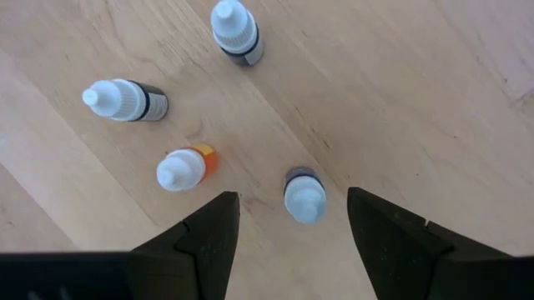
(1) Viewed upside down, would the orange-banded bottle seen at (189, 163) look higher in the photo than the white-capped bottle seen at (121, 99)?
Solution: yes
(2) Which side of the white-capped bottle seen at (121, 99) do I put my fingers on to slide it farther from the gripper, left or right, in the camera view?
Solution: right
